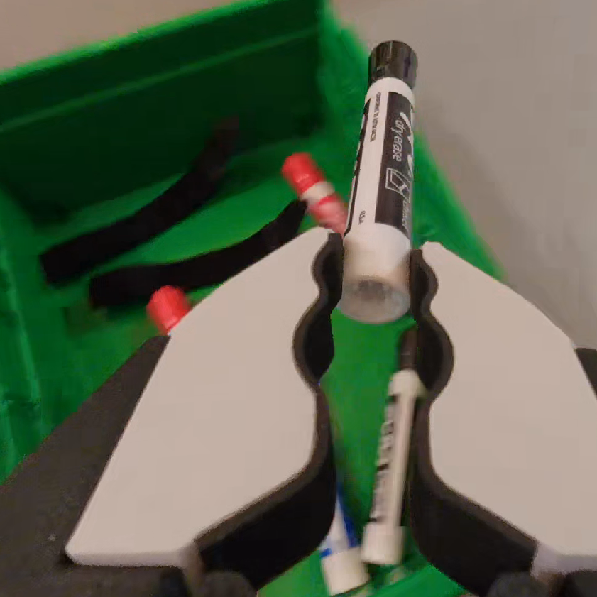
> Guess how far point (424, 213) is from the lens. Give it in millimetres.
~268 mm
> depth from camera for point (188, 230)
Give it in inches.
~14.3 in
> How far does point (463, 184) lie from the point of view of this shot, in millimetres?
~361 mm
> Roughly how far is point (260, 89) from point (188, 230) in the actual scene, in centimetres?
~9.5 cm
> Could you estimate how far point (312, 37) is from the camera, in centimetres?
~32.0 cm
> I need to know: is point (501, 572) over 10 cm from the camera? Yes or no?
No
